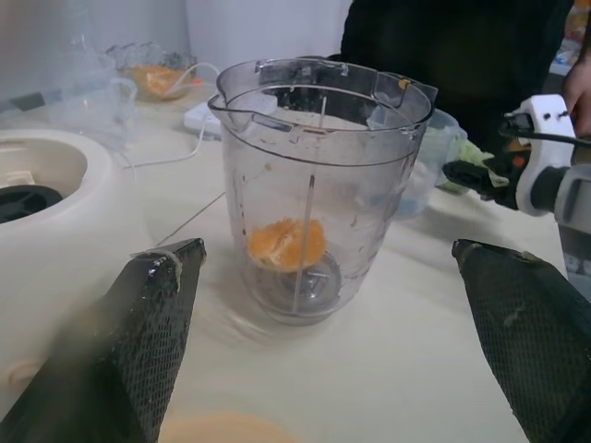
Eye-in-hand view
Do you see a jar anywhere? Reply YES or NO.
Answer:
YES
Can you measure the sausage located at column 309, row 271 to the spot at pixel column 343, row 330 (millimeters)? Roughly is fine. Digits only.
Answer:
not in this picture
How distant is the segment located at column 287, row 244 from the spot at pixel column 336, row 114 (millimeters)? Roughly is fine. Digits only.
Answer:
119
